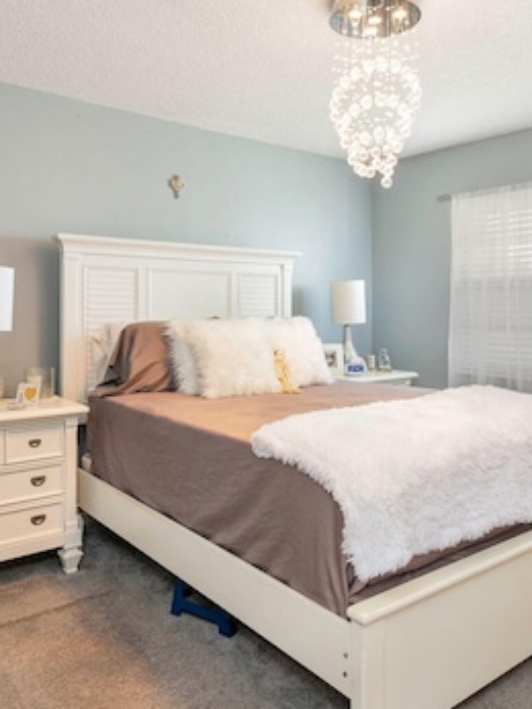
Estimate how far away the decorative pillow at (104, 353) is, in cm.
318.8
